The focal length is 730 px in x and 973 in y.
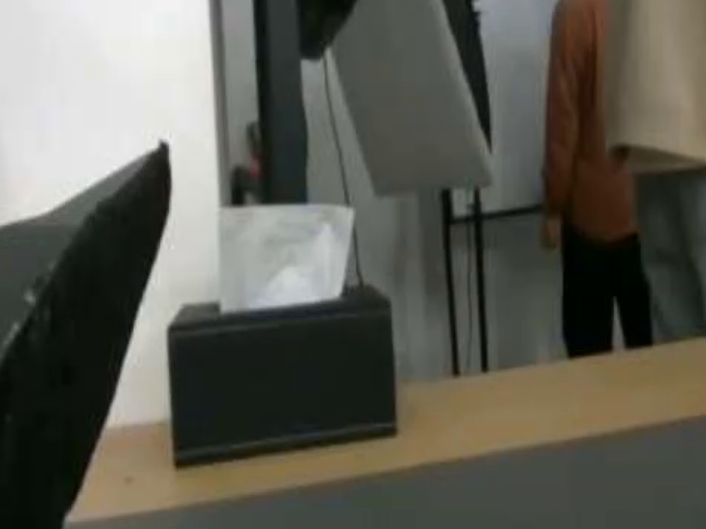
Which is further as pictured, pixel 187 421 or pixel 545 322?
pixel 545 322

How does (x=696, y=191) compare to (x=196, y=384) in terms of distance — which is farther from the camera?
(x=696, y=191)

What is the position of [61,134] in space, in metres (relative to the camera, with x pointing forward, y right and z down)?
(0.779, -0.307, -0.105)

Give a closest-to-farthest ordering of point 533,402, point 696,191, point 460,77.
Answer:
point 533,402 < point 696,191 < point 460,77

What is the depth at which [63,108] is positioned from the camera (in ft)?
2.552

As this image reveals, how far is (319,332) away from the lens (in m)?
0.656

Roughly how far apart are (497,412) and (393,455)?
133 mm

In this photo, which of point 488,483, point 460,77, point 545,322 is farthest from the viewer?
point 545,322

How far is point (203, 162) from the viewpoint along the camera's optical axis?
800 millimetres

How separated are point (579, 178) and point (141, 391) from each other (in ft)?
6.043

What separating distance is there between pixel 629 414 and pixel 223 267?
386 millimetres

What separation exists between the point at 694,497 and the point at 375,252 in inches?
100.75

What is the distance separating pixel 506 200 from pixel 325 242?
238.5 cm

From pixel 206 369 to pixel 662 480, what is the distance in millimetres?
373

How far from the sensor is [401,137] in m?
2.079

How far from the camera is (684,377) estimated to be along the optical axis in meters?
0.733

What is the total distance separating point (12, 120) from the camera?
30.37 inches

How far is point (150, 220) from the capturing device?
0.128m

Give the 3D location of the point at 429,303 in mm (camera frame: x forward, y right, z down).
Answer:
(3083, 334, 117)

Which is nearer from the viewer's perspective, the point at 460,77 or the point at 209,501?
the point at 209,501

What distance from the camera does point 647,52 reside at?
1.269 meters

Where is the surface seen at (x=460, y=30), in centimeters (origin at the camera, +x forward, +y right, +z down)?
(185.7, 28.6, -46.2)

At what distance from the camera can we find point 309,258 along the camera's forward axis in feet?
2.316
